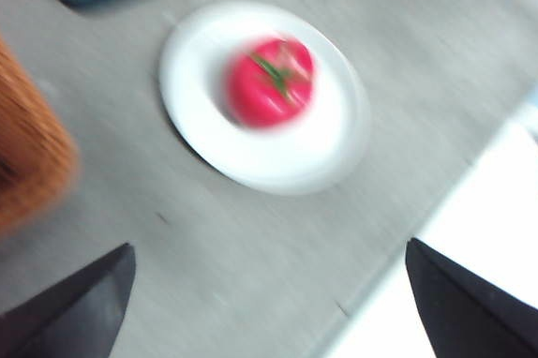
Does the plate fit in 40 cm of space side to side?
a: Yes
b: No
=> a
Distance from the tomato near (270, 81) to the plate near (326, 143)?
a: 3.9 cm
b: 8.4 cm
c: 1.8 cm
=> b
